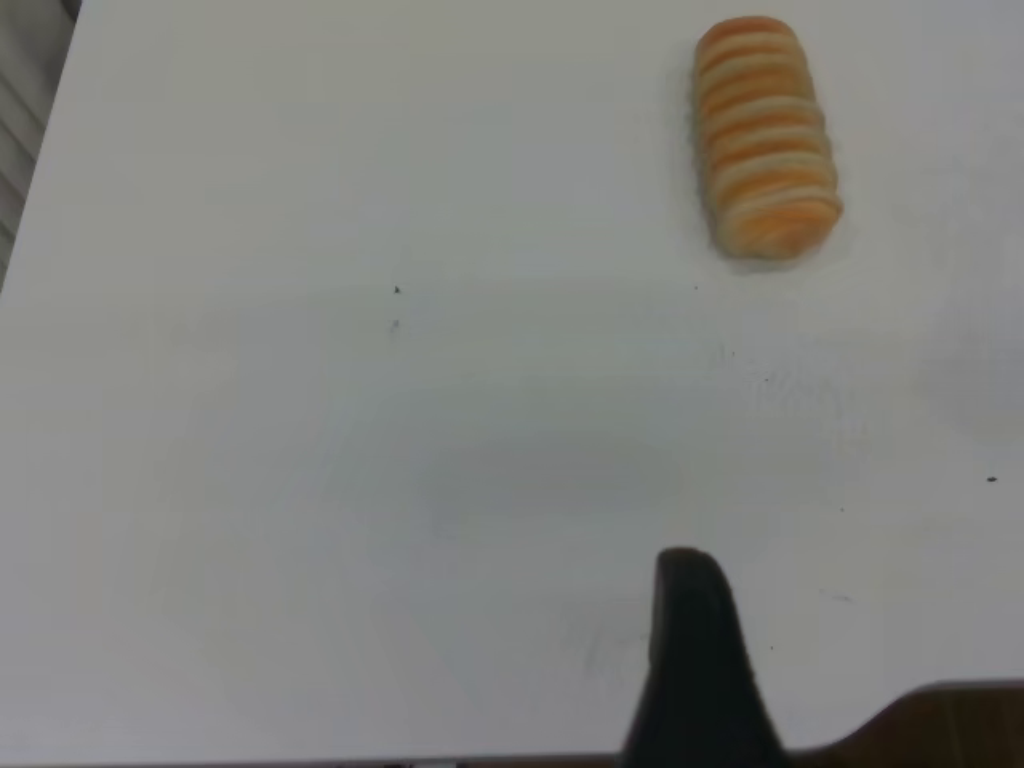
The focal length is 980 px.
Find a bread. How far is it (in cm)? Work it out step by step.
Pixel: (765, 152)
Edge pixels: (702, 152), (823, 124)
Size in pixels = sqrt((823 - 702)**2 + (152 - 124)**2) = 124 px
Actual size ~ 6.1 cm
Depth = focal length * actual size / size in pixels = 980 * 6.1 / 124 = 48.2 cm
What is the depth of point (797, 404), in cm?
46.4
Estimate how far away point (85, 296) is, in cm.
51.9
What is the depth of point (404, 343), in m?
0.49
